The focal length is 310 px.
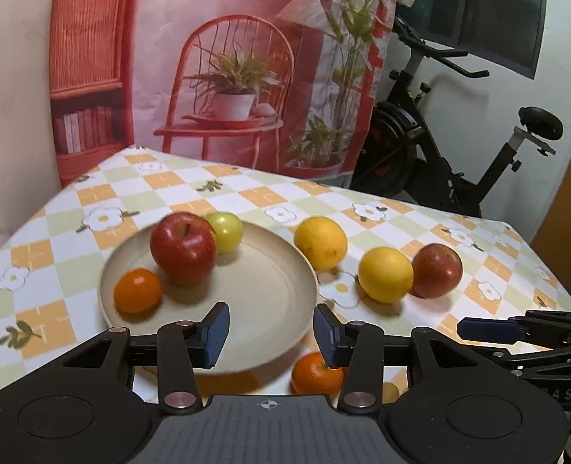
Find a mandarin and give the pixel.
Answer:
(137, 291)

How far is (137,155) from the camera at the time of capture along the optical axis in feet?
1.701

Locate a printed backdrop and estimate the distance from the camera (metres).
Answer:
[234,64], 0.786 metres

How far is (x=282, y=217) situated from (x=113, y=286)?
0.797 feet

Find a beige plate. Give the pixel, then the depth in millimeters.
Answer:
(259, 288), 289 millimeters

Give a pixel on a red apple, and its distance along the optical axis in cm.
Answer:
(184, 247), 24.2 cm

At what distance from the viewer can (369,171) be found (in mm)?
1481

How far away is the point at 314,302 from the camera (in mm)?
257

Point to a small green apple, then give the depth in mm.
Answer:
(226,231), 302 mm

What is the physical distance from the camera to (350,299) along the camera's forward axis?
0.307 m

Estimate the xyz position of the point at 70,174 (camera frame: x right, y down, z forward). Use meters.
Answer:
(-0.551, -0.152, 0.635)

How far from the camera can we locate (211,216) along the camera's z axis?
30.3cm

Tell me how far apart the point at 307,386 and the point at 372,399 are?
0.488 feet

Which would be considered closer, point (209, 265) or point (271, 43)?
point (209, 265)

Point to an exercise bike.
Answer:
(439, 158)

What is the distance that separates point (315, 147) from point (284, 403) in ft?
3.967

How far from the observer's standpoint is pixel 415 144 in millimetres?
1292

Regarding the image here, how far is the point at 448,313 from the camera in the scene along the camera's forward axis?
1.022 ft

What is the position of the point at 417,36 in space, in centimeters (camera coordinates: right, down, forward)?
(64.9, -93.9, 115.2)

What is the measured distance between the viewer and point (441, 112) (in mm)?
1368

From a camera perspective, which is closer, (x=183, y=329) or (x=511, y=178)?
(x=183, y=329)

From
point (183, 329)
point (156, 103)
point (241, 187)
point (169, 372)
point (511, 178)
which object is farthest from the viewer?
point (511, 178)

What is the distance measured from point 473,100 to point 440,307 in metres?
1.391
